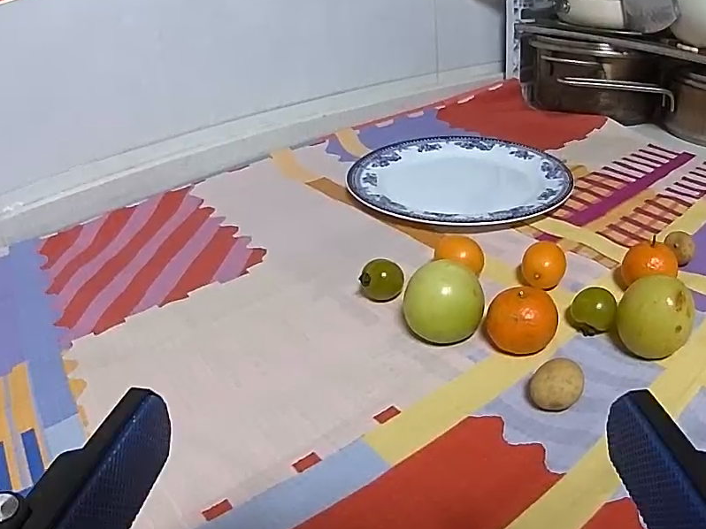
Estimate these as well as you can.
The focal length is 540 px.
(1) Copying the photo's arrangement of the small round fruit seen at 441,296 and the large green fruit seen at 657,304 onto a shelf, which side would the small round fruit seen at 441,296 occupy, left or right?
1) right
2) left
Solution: 2) left
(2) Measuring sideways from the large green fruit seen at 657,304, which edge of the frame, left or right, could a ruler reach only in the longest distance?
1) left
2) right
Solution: 1) left
